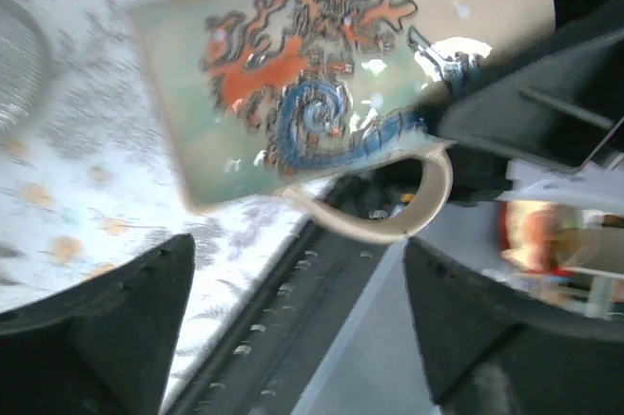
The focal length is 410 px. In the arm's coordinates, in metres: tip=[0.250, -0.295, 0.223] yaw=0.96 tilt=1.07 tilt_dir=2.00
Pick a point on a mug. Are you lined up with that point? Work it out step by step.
Mug: at (301, 49)
Going straight down, the gripper lands at: (106, 213)
Offset right in the image ≈ -0.008 m, ignoring height (the point only appears right of the landing spot because of the viewpoint)
Offset up in the image ≈ 0.066 m
Image right, in the arm's axes = (cos(yaw), sin(yaw)) = (cos(0.96), sin(0.96)) = (0.574, 0.819)
Image up, in the arm's axes = (-sin(yaw), cos(yaw)) = (-0.819, 0.574)
Move = offset right × image right + offset up × image up = -0.008 × (0.574, 0.819) + 0.066 × (-0.819, 0.574) = (-0.059, 0.031) m
New position = tip + move = (0.250, -0.295) + (-0.059, 0.031) = (0.191, -0.264) m
Length of the move = √((-0.059)² + 0.031²) = 0.067 m
Lined up (within 0.02 m)? 0.067 ≥ 0.02, so no
